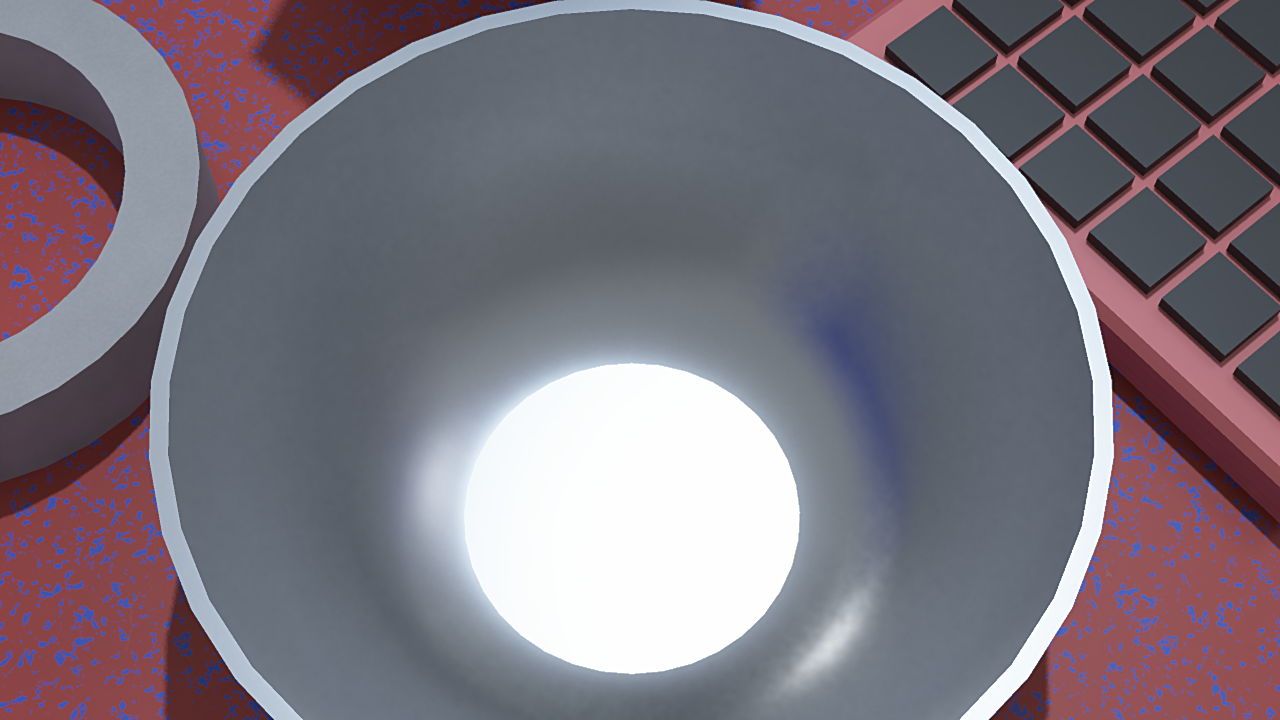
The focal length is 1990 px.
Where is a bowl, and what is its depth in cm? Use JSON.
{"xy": [631, 387], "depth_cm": 38.0}
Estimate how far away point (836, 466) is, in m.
0.371
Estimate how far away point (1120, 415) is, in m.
0.383
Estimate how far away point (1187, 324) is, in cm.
37.3
